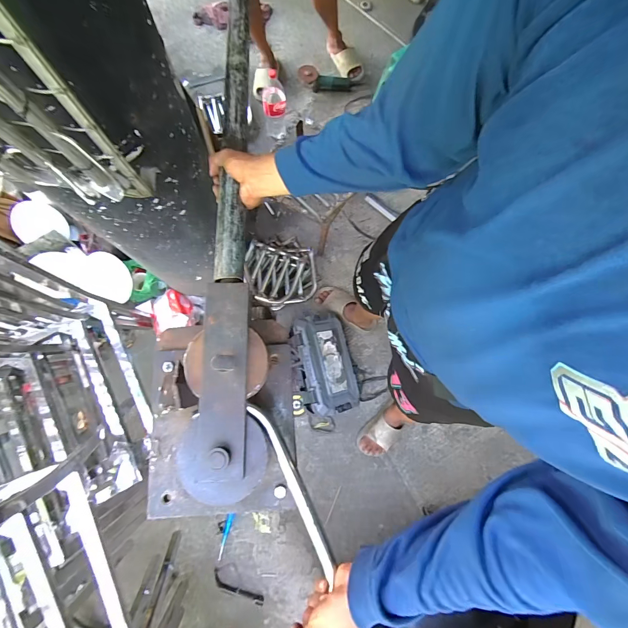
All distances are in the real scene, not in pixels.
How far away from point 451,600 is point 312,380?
34.95 inches

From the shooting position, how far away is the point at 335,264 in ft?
5.07

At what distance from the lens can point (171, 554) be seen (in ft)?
4.13

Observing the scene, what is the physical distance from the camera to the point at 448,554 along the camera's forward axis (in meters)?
0.39

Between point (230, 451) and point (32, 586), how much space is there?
698mm

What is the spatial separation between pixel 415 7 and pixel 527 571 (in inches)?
95.90

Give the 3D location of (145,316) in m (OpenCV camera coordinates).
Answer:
(-0.645, 0.004, 1.273)

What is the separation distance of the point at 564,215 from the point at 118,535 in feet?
4.87

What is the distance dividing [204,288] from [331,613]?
118.6cm

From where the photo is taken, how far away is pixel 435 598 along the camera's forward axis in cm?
38.4

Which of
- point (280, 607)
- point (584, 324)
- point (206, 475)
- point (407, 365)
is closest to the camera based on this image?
point (584, 324)

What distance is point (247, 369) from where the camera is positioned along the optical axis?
19.73 inches

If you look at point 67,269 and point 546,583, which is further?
point 67,269

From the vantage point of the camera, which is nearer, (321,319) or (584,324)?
(584,324)

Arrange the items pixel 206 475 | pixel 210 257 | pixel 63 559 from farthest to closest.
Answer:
pixel 210 257 → pixel 63 559 → pixel 206 475

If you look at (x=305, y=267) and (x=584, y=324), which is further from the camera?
(x=305, y=267)

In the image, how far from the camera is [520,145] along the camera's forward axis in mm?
204

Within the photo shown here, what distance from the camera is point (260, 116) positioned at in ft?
5.39

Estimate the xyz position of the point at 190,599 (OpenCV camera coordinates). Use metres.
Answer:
(-0.447, 1.017, 1.239)

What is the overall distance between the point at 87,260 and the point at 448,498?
1725 mm

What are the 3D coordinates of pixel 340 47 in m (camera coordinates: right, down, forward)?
(0.132, -1.360, 1.664)

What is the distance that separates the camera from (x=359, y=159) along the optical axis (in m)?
0.43

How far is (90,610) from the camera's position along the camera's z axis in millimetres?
1244
